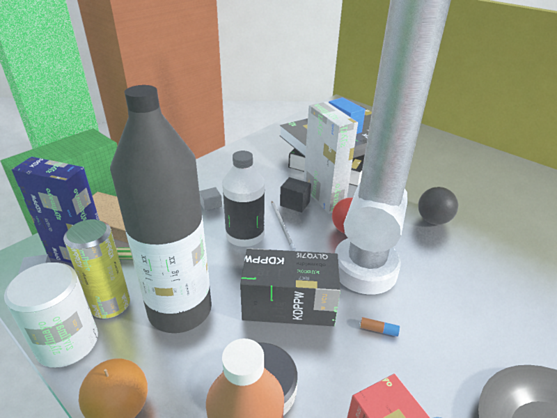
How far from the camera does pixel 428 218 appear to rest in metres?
0.725

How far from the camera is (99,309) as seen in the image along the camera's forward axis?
0.555 meters

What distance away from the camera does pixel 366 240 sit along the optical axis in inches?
22.23

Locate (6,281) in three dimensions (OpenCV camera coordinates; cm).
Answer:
(-39.7, 10.6, 62.0)

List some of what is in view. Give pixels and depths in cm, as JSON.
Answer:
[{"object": "box", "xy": [328, 154], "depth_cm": 71.0}, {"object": "block", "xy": [210, 198], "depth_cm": 75.4}, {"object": "battery", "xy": [379, 327], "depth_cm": 55.6}]

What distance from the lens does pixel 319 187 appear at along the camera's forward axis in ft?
2.528

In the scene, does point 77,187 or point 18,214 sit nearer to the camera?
point 77,187

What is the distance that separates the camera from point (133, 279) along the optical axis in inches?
24.76

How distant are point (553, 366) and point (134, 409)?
0.499 m

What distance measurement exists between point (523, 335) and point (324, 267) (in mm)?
280

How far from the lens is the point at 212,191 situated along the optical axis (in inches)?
30.19

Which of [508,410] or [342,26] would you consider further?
[342,26]

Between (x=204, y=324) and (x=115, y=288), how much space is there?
12.4 centimetres

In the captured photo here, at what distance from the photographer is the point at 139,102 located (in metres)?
0.394

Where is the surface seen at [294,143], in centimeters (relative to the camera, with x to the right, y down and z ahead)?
(3.3, -13.6, 88.5)

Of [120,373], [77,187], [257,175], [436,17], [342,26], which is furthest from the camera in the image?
[342,26]

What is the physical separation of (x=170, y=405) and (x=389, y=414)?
0.914 ft

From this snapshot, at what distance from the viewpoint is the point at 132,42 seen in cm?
169.5
